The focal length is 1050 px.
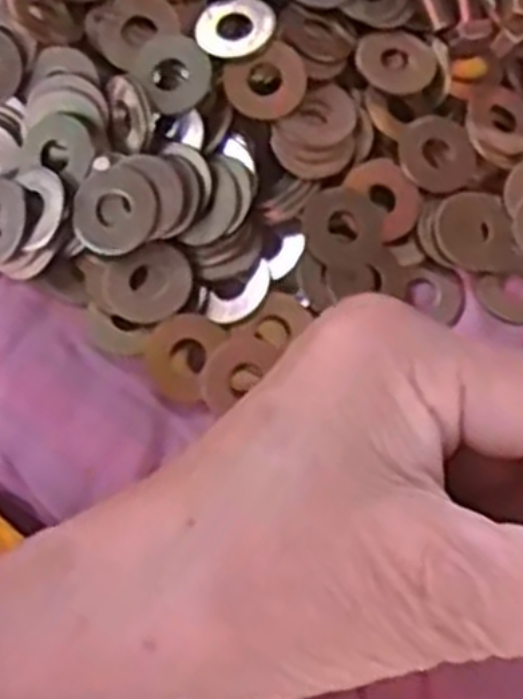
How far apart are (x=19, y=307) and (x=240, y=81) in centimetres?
9.2

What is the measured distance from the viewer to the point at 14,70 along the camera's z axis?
0.311 meters

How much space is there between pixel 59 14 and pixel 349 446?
0.627ft

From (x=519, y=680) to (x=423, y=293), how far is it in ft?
0.358

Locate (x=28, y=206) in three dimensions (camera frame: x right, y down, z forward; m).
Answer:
(-0.067, -0.041, 0.305)

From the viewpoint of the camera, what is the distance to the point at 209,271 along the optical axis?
0.305m

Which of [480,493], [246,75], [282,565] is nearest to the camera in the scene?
[282,565]

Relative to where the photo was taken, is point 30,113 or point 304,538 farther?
point 30,113

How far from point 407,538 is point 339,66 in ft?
0.571

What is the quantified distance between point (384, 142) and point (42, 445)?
0.436ft

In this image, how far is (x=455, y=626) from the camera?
0.190 metres

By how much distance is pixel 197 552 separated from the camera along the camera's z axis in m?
0.195

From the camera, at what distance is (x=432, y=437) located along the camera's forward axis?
20.4 cm

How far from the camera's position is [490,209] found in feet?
1.038

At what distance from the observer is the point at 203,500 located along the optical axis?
20.1 centimetres

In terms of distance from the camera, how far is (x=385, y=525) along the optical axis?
192mm

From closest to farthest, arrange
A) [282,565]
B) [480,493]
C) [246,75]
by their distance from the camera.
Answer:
1. [282,565]
2. [480,493]
3. [246,75]

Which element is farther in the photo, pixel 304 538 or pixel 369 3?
pixel 369 3

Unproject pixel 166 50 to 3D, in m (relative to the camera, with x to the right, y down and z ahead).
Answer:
(-0.028, -0.088, 0.306)

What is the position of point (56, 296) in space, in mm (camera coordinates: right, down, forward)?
(-59, -16, 309)

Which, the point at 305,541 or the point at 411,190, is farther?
the point at 411,190

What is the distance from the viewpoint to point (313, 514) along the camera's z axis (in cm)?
19.4

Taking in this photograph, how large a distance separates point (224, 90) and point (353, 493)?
15.5 cm
